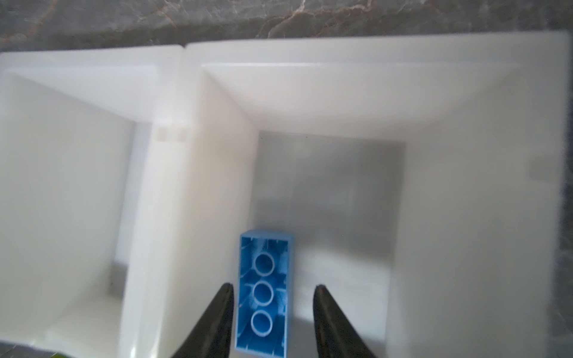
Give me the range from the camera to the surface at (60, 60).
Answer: 10.0 cm
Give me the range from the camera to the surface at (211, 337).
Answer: 6.4 cm
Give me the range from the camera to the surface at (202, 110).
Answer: 8.1 cm
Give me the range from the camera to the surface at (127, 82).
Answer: 10.4 cm
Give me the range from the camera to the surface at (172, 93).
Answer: 8.0 cm
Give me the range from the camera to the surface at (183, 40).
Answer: 17.9 cm
